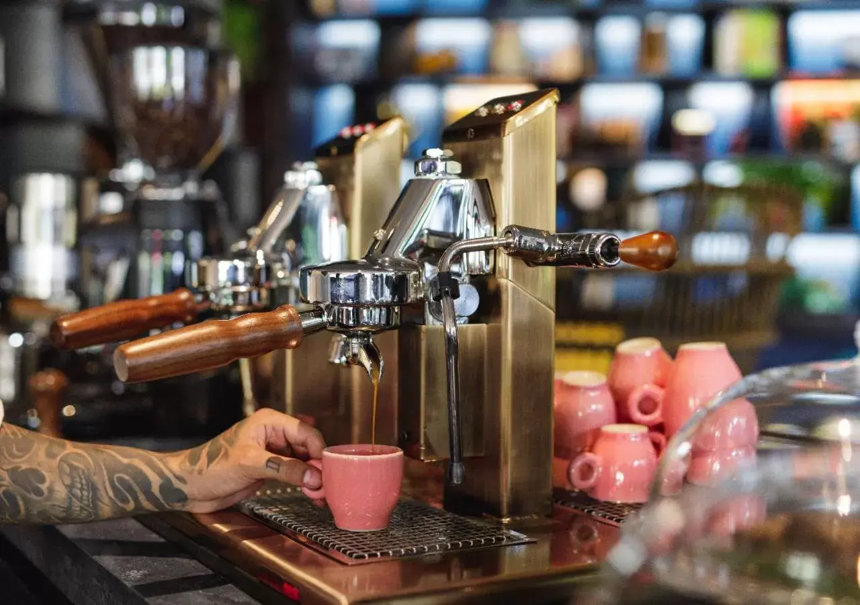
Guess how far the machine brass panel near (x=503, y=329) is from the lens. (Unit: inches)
Approximately 59.9 inches.
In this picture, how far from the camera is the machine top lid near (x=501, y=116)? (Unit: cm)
Approximately 154.3 centimetres.
